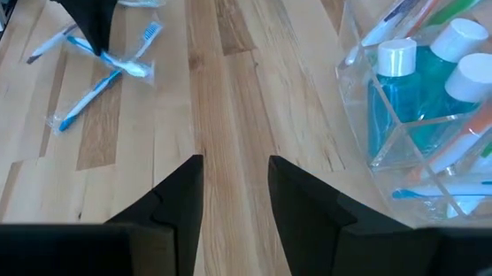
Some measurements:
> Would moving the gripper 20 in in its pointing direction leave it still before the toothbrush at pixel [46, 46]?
no
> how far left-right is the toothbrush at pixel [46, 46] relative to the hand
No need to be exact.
0.25 m to the left
